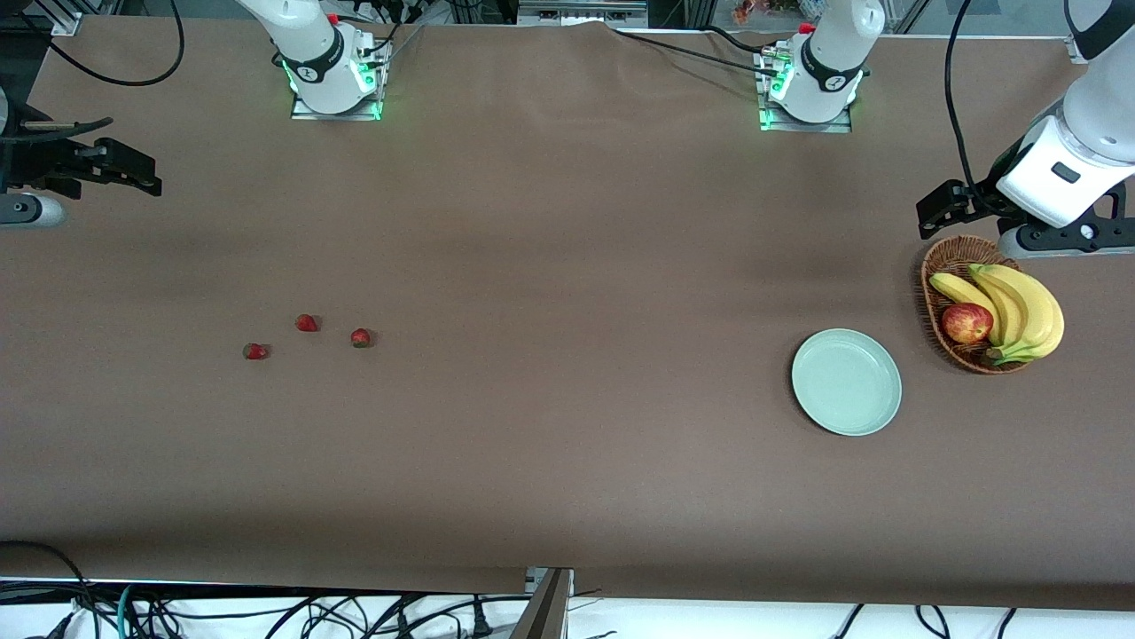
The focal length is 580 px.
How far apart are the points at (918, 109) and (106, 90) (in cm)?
179.2
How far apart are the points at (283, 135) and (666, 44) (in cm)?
86.5
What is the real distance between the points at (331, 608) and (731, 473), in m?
0.712
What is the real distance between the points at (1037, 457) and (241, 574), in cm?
139.3
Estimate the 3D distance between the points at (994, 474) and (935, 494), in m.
0.118
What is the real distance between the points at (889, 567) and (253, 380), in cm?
116.8
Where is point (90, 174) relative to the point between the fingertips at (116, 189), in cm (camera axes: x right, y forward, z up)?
3.2, -7.6, -0.1
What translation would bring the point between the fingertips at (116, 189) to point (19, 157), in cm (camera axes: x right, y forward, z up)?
3.0, -15.2, -0.5
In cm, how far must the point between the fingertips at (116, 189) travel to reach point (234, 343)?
47.4
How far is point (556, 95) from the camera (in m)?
1.261
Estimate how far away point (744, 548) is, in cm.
98.1
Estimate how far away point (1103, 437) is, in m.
1.042
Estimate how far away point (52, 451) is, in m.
1.033
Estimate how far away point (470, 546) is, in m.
0.980
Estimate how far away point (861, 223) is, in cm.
117.8
